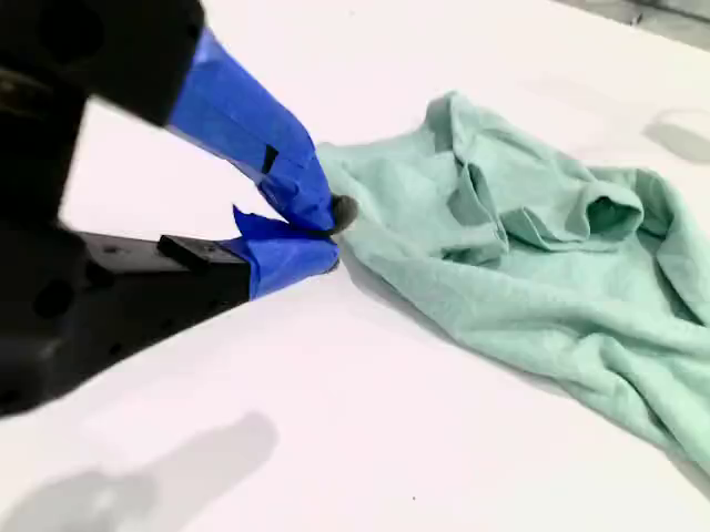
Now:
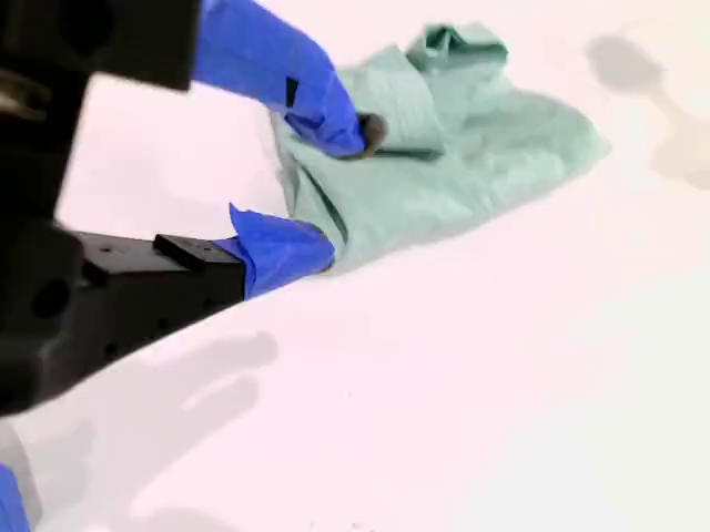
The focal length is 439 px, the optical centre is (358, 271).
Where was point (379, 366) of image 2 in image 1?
[406, 470]
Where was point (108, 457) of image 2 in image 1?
out of view
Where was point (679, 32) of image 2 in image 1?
[620, 118]
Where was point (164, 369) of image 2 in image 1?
[100, 513]
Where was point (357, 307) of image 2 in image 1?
[365, 396]
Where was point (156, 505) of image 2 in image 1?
out of view
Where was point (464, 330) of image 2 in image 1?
[502, 411]
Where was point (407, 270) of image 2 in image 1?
[419, 347]
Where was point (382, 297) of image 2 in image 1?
[394, 380]
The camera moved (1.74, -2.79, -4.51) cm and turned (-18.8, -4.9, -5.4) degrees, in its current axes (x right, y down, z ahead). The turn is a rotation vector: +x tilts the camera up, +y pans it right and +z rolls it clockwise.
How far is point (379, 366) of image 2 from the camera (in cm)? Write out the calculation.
In image 1: (406, 470)
Lens distortion: small
Corrected for the turn = (406, 470) rotated by (18.8, 4.9, 5.4) degrees = (428, 320)
Disparity in x = 428 - 379 = 49 px
Pixels from centre = 428 - 358 = 70 px
Depth = (focal length * move right - pixels from centre * move ahead) / disparity = (439 * 1.74 - 70 * (-4.51)) / 49 = (763.86 - (-315.7)) / 49 = 1079.56 / 49 = 22.0 cm
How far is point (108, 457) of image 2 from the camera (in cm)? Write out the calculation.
In image 1: out of view, so can't triangulate
Estimated depth ≈ 20.6 cm
